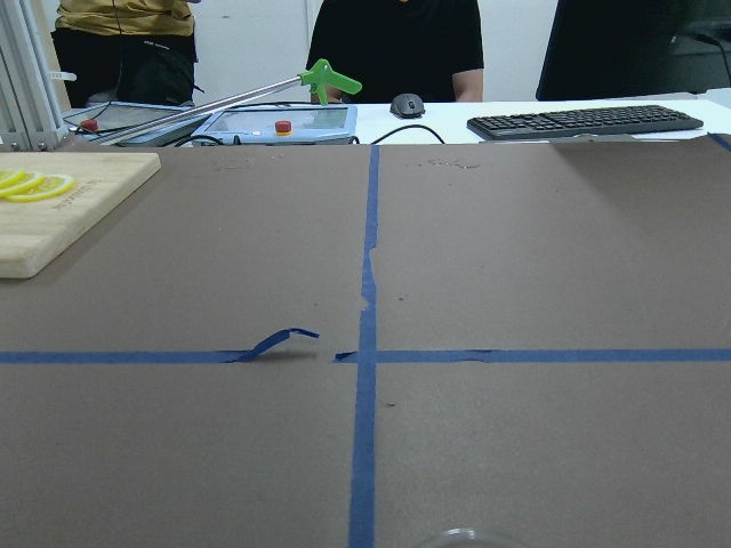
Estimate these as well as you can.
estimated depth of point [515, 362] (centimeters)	28.7
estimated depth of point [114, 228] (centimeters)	44.3
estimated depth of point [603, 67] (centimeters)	66.8
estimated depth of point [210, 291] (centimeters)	35.5
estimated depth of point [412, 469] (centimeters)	22.7
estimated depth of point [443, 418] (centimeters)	25.2
